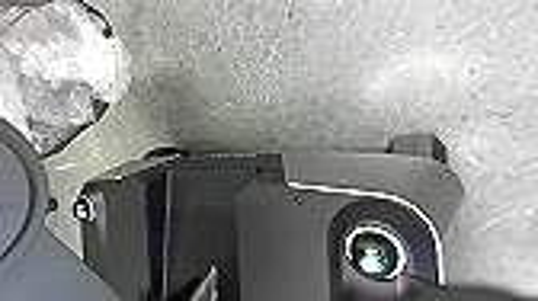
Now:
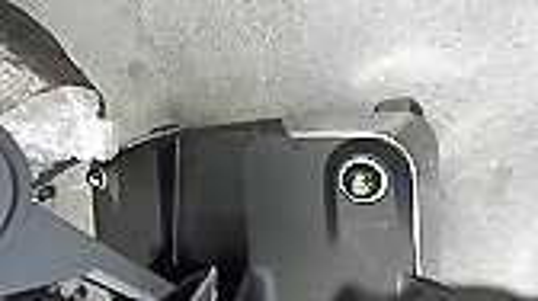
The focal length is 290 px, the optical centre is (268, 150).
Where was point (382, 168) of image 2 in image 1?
[399, 240]
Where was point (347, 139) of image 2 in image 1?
[357, 197]
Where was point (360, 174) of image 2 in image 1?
[371, 248]
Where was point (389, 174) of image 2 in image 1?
[407, 251]
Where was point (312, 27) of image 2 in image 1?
[320, 46]
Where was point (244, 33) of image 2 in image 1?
[246, 51]
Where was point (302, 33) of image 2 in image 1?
[309, 53]
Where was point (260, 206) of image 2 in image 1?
[254, 264]
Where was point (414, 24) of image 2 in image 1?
[437, 46]
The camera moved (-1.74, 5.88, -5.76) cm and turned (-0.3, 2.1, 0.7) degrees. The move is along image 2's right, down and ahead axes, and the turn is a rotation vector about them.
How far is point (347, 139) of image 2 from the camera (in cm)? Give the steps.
In image 1: (357, 197)
Lens distortion: small
Corrected for the turn = (357, 197) rotated by (0.3, -2.1, -0.7) degrees = (346, 194)
Shift in y = 194 - 139 = 55 px
Pixels from centre = 194 - 150 = 44 px
Depth = (focal length * move down - pixels from centre * move ahead) / shift = (290 * 5.88 - 44 * (-5.76)) / 55 = (1705.2 - (-253.44)) / 55 = 1958.64 / 55 = 35.6 cm
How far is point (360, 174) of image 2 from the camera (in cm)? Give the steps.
In image 1: (371, 248)
Lens distortion: small
Corrected for the turn = (371, 248) rotated by (0.3, -2.1, -0.7) degrees = (360, 244)
Shift in y = 244 - 174 = 70 px
Pixels from centre = 244 - 150 = 94 px
Depth = (focal length * move down - pixels from centre * move ahead) / shift = (290 * 5.88 - 94 * (-5.76)) / 70 = (1705.2 - (-541.44)) / 70 = 2246.64 / 70 = 32.1 cm
